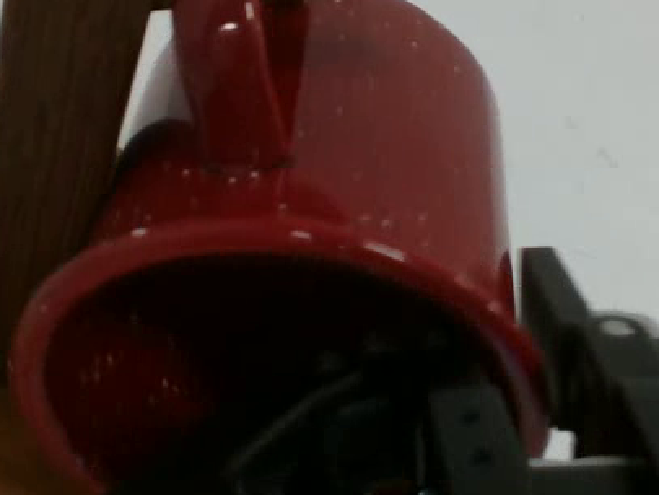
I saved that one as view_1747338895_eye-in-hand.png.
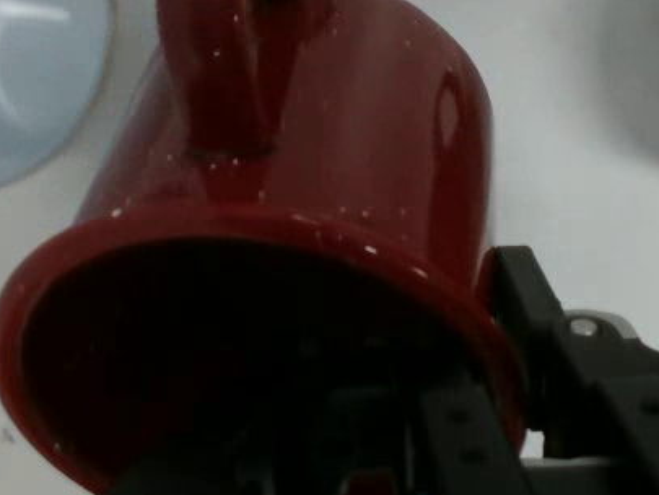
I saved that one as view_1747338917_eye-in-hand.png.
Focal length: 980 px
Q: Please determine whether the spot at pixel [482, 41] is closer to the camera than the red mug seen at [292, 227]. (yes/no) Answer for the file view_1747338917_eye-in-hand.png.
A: no
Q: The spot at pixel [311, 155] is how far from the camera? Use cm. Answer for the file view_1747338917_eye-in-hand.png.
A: 15.1 cm
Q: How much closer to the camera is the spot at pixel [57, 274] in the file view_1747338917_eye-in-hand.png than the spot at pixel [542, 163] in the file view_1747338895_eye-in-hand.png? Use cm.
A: 24.0 cm
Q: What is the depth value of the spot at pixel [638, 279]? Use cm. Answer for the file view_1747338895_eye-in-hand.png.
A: 36.4 cm
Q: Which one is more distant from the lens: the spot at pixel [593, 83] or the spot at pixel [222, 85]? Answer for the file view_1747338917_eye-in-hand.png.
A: the spot at pixel [593, 83]
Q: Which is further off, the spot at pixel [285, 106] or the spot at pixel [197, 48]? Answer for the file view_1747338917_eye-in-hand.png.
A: the spot at pixel [285, 106]
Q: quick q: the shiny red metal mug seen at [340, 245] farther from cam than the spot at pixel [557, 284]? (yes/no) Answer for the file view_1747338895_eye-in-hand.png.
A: no
